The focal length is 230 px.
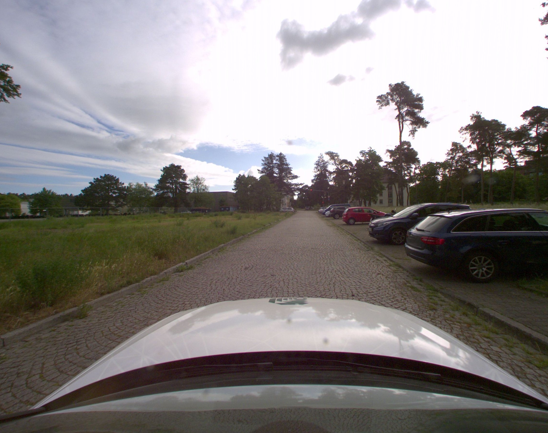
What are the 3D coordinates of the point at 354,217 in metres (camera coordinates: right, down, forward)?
(6.78, 0.03, 19.27)

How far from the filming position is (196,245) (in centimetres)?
904

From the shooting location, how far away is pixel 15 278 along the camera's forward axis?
4701 millimetres

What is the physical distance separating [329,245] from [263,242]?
2949mm

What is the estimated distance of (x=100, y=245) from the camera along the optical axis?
8.65 metres

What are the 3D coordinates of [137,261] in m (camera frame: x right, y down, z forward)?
(-3.50, 1.14, 6.26)

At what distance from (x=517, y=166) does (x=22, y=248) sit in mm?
83394

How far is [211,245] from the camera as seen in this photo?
9533 millimetres

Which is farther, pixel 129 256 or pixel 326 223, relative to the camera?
pixel 326 223

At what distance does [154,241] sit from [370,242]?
27.9 feet

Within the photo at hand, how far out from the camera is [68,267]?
4.24 metres

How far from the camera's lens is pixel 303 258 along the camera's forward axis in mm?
7018

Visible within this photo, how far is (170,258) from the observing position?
23.5 ft

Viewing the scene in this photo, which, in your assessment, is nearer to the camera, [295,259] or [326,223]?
[295,259]

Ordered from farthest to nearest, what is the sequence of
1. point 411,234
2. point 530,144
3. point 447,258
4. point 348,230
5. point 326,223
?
point 530,144
point 326,223
point 348,230
point 411,234
point 447,258

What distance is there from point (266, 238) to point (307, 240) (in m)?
2.39

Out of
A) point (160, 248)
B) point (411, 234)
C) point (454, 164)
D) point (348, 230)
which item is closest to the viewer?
point (411, 234)

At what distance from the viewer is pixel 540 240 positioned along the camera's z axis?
429cm

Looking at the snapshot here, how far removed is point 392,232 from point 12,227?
27.8 m

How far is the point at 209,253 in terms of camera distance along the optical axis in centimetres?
884

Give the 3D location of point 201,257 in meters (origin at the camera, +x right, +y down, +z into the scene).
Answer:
(-2.43, 1.36, 8.05)

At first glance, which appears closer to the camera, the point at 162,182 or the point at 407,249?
the point at 407,249

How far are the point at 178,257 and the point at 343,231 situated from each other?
1010 cm
